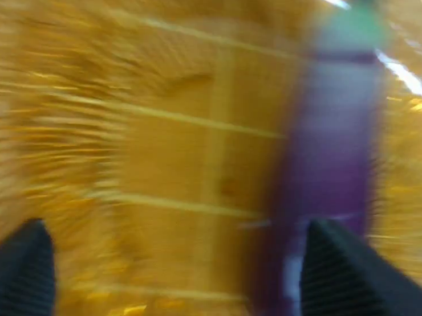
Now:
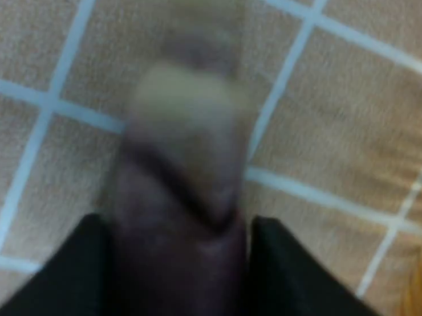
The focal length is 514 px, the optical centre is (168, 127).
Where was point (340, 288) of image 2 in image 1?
on the gripper
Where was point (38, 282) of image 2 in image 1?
on the gripper
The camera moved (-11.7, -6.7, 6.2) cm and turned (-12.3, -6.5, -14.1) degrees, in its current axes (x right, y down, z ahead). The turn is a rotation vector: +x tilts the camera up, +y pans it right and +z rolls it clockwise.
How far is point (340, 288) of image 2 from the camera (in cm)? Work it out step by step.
Same point in image 1: it moves with the camera, so can't triangulate
Depth by eye ≈ 8.5 cm
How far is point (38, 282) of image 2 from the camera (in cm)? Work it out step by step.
Same point in image 1: it moves with the camera, so can't triangulate
Depth by eye ≈ 8.6 cm
